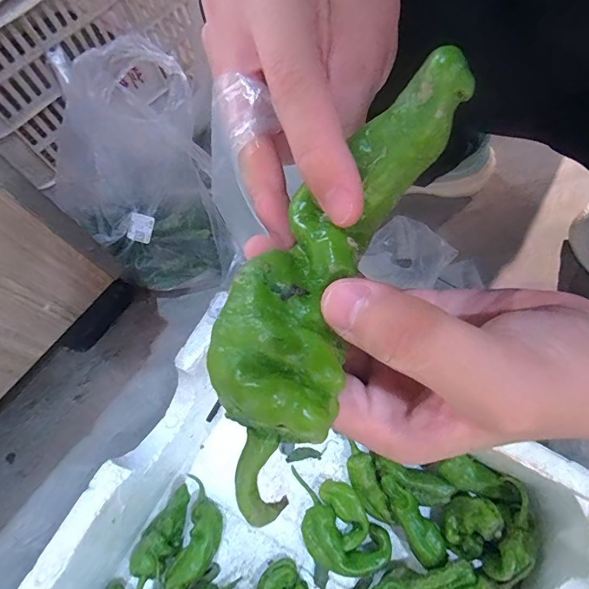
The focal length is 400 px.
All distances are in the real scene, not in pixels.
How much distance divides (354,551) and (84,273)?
1.490ft

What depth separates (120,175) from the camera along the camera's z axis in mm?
542

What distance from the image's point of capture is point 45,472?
1.887 ft

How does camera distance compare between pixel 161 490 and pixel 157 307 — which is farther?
pixel 157 307

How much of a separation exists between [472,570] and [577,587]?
9.8cm

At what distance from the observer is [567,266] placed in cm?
60.0

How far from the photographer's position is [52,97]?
542 millimetres

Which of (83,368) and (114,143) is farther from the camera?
(83,368)

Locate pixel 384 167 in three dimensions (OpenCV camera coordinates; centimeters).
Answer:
(2.9, -4.1, 12.4)

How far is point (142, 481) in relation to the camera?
0.435m

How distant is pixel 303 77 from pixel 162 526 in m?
0.509

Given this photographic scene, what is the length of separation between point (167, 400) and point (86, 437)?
0.391 feet

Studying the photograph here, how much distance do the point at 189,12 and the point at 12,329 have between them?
51.9 cm

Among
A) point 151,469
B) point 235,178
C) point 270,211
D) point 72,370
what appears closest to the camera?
point 270,211

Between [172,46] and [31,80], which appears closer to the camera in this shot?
[31,80]

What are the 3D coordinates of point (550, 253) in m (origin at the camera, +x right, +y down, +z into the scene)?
(0.413, -0.067, 0.604)

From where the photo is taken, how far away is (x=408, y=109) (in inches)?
4.53

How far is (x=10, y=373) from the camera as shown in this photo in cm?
50.3

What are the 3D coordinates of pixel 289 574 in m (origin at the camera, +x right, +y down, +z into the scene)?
(-0.003, 0.306, 0.449)

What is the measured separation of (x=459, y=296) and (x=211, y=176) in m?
0.437

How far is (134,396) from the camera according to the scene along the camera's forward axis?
598 mm

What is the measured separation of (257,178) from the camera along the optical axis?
0.487 feet

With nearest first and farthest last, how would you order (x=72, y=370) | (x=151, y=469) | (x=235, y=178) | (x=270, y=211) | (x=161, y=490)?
(x=270, y=211) < (x=151, y=469) < (x=161, y=490) < (x=235, y=178) < (x=72, y=370)
